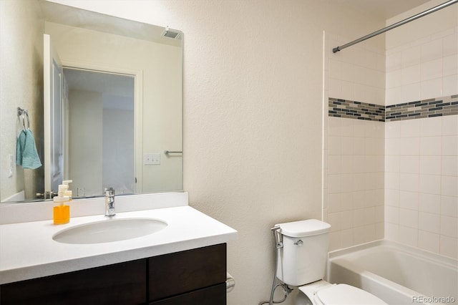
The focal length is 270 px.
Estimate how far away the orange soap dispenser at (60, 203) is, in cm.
112.9
